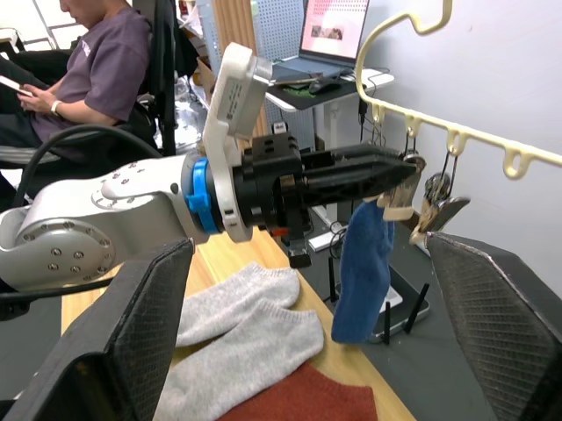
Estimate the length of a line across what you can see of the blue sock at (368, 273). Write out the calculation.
Physical size ≈ 4.8 cm
Opposite edges: (340, 270), (389, 276)
Size in pixels = sqrt((389 - 340)^2 + (276 - 270)^2) = 49 px
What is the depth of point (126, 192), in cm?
21.1
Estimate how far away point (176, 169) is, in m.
0.216
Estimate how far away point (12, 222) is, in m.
0.223
